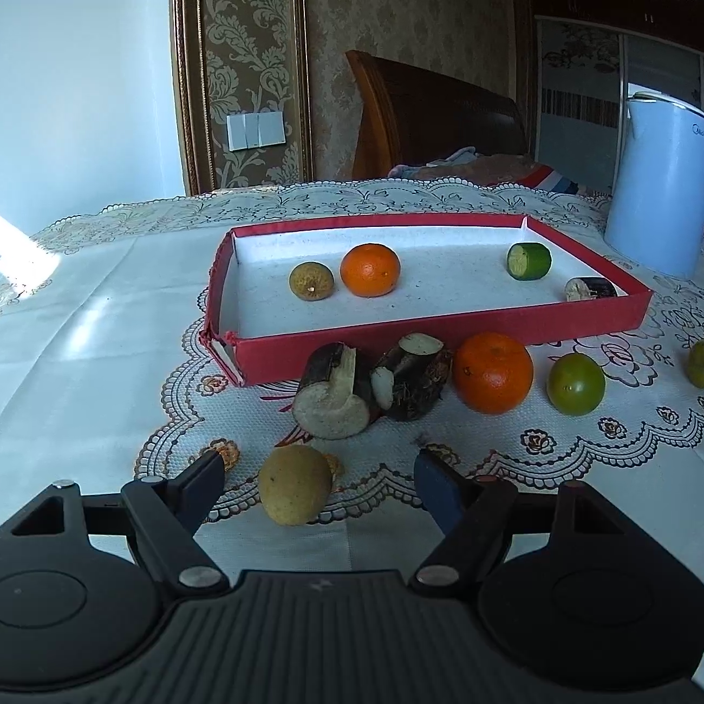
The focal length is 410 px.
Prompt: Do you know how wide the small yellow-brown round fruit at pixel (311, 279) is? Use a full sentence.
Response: The span of the small yellow-brown round fruit at pixel (311, 279) from edge to edge is 3.1 centimeters.

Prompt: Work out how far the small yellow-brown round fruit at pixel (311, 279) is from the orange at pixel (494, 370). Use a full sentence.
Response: The Euclidean distance from the small yellow-brown round fruit at pixel (311, 279) to the orange at pixel (494, 370) measures 14.4 centimeters.

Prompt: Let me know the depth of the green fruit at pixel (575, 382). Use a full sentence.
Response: The green fruit at pixel (575, 382) is at a depth of 17.6 centimeters.

